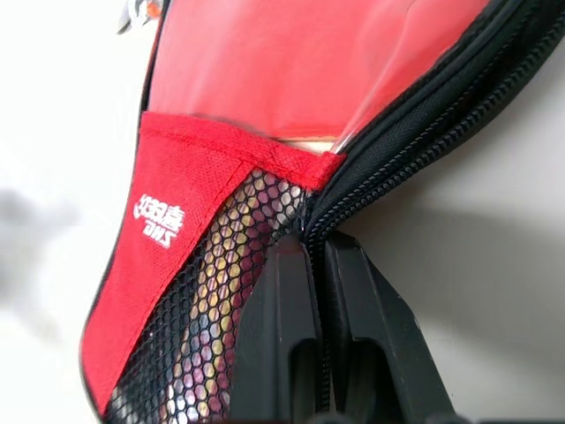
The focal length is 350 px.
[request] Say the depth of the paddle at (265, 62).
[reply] 117mm
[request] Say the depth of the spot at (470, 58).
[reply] 69mm
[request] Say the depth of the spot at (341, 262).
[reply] 74mm
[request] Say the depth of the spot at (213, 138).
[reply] 117mm
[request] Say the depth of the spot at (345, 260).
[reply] 74mm
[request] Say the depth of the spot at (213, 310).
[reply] 109mm
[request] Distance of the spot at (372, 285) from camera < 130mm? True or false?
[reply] true
